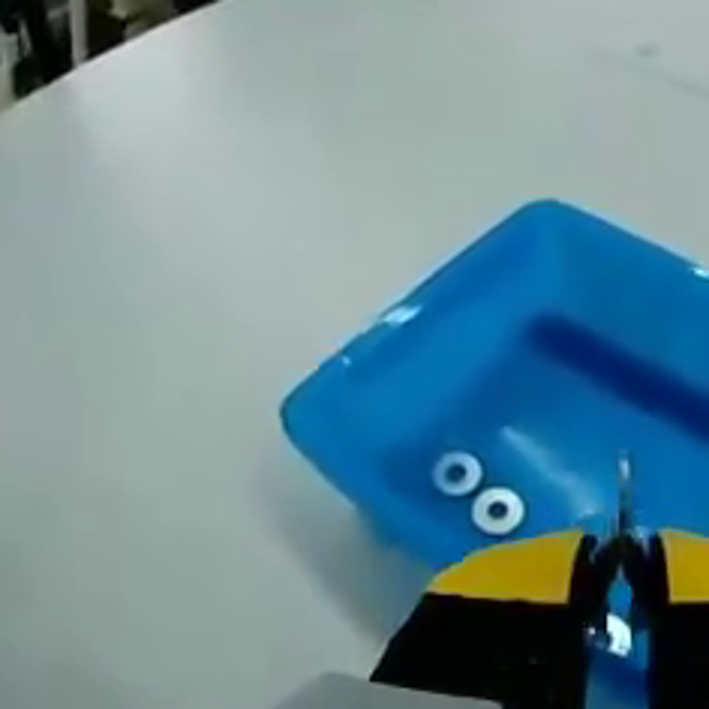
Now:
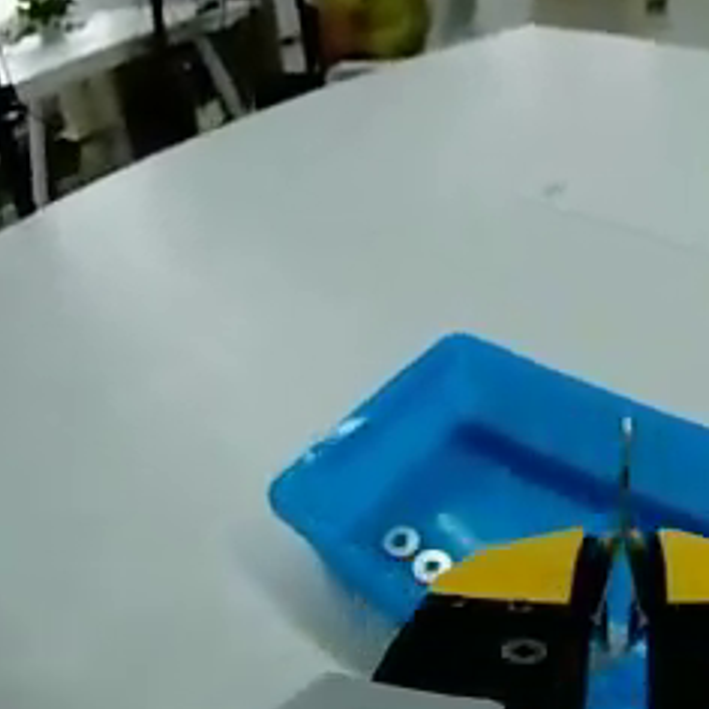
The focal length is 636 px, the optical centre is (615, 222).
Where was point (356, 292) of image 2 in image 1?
[411, 153]
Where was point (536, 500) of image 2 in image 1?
[629, 423]
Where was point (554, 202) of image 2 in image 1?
[645, 67]
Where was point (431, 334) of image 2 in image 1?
[510, 202]
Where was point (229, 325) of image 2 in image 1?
[258, 189]
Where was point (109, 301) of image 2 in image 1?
[125, 164]
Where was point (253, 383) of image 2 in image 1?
[280, 256]
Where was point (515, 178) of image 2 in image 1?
[599, 39]
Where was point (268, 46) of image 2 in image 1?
out of view
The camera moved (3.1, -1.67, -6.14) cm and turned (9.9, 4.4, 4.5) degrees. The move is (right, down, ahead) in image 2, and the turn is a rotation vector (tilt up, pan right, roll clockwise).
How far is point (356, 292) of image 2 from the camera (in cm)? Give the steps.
Match in image 1: (411, 153)
Lens distortion: too large to triangulate
Estimated depth ≈ 39.7 cm
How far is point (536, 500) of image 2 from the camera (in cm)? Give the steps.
Match in image 1: (629, 423)
Lens distortion: too large to triangulate
Estimated depth ≈ 25.9 cm
